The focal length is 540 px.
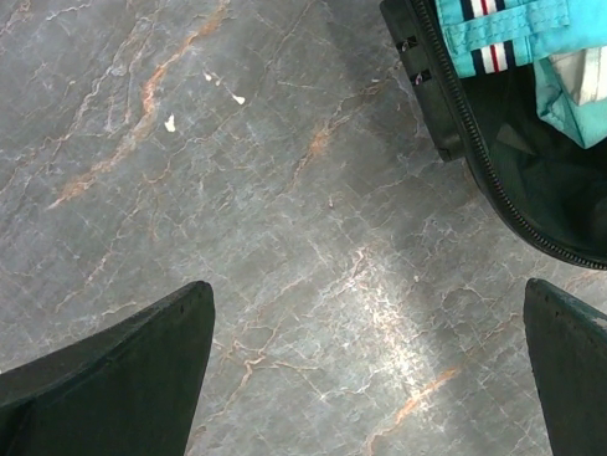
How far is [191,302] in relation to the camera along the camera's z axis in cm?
13.5

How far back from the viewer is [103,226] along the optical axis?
37.1 cm

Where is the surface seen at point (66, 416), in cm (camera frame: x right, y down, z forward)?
(-3.4, 2.7, 8.2)

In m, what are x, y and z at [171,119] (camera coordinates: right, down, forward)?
(-0.082, -0.069, 0.353)

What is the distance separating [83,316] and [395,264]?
212mm

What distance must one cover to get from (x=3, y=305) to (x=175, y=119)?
17.6 cm

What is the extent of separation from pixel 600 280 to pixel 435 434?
0.471 feet

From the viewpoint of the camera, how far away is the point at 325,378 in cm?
35.1

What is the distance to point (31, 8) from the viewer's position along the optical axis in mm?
364

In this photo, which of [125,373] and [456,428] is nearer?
[125,373]

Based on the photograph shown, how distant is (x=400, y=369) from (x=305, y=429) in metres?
0.075

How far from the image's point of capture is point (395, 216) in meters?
0.331

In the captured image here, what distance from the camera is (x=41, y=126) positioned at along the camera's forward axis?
0.372m

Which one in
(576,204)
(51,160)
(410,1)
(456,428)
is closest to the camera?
(410,1)

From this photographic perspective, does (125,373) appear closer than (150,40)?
Yes

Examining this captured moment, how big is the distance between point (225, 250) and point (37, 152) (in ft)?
0.458

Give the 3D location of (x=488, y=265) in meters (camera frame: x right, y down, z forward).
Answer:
(0.115, 0.023, 0.322)

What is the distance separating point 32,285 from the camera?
0.385 m

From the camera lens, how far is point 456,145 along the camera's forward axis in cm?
23.8

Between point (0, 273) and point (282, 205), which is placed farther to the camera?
point (0, 273)

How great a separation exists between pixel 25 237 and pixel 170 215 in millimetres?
103

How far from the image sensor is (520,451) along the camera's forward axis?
0.330m

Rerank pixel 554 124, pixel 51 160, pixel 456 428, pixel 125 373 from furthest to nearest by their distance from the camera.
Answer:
1. pixel 51 160
2. pixel 456 428
3. pixel 554 124
4. pixel 125 373
